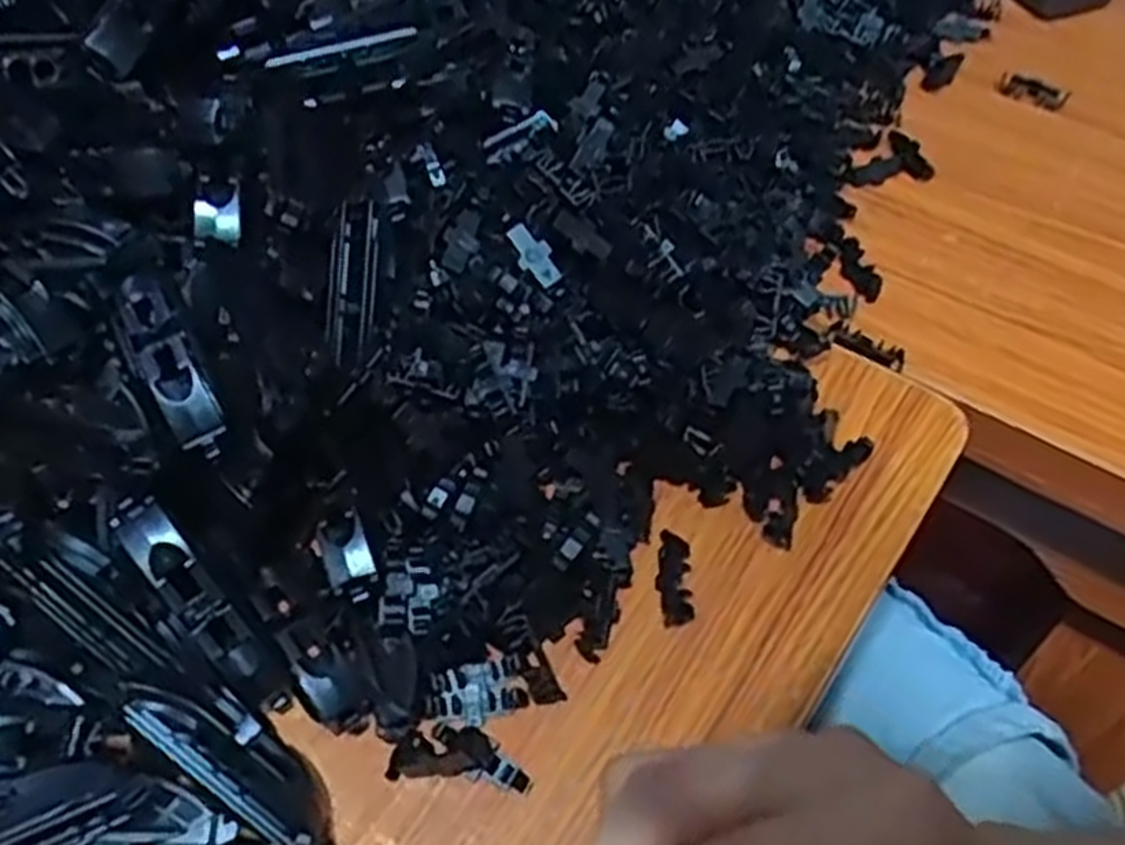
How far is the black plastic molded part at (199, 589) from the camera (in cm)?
32.8
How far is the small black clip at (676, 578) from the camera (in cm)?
37.3
